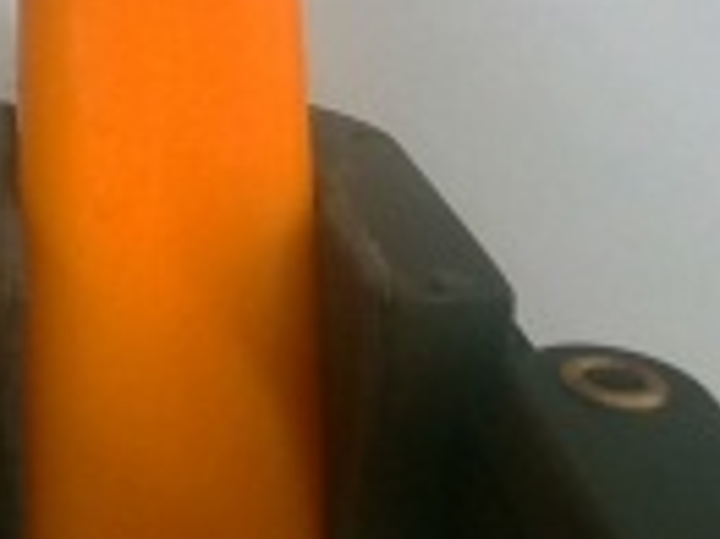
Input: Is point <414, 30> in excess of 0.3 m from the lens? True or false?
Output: False.
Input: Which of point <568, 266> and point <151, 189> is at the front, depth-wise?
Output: Point <151, 189>.
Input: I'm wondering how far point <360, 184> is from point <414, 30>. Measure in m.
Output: 0.125 m.
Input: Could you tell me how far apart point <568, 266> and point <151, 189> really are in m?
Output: 0.147 m.
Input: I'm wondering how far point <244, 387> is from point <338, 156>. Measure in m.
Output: 0.022 m.
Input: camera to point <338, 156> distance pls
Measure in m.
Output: 0.095 m.
